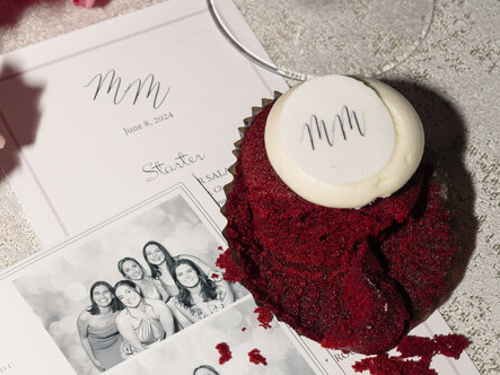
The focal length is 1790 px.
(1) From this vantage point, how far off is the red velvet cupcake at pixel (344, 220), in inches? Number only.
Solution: 24.4
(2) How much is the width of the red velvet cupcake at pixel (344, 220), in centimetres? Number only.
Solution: 7.7
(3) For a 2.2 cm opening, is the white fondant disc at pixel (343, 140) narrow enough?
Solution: No.
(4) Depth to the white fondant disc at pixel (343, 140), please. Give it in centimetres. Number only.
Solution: 61.2
